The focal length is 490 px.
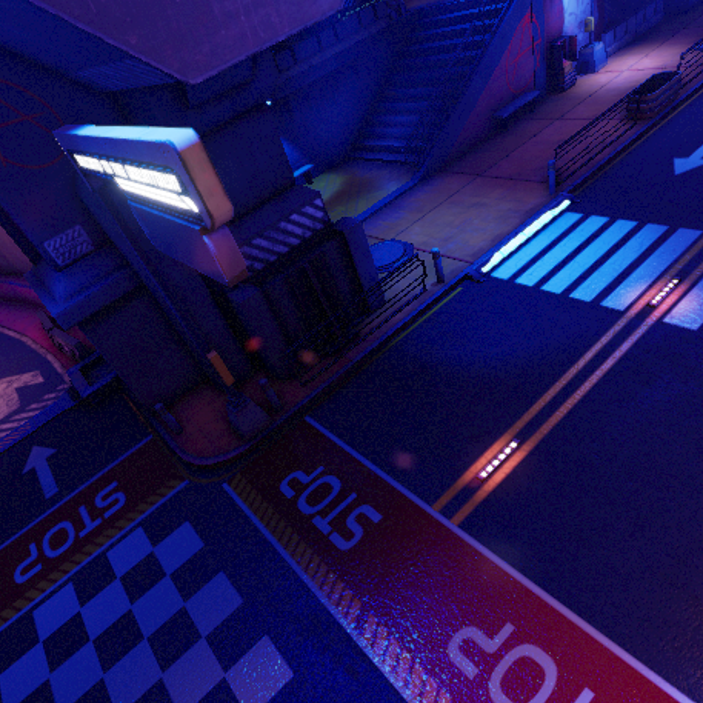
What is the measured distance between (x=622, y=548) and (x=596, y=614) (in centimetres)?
122

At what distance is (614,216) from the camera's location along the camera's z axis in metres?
15.2

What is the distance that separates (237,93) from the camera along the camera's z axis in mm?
11127

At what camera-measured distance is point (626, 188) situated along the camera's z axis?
1624 cm

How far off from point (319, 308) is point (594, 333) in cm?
689

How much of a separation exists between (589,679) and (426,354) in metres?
7.98

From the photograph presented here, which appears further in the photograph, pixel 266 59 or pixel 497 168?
pixel 497 168

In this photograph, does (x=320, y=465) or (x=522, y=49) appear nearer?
(x=320, y=465)

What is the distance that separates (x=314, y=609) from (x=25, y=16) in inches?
404

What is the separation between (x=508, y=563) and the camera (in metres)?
8.07

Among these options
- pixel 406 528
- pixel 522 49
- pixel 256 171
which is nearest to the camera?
pixel 406 528

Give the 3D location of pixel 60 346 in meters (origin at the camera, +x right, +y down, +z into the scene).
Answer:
(-11.15, -0.08, 18.94)

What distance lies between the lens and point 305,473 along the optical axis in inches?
434

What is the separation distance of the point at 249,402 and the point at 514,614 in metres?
7.43

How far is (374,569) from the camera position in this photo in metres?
8.69

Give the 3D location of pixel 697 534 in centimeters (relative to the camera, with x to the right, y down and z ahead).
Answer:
(549, 293, 757)

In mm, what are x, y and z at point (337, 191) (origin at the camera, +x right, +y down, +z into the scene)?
(-633, -7051, 23048)

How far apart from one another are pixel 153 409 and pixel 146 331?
7.75ft

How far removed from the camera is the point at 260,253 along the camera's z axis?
1261cm

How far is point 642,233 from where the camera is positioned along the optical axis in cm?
1418

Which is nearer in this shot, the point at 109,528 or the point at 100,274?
the point at 109,528

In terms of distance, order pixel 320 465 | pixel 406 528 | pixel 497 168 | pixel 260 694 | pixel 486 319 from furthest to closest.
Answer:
pixel 497 168
pixel 486 319
pixel 320 465
pixel 406 528
pixel 260 694

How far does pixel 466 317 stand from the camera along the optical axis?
1363 centimetres
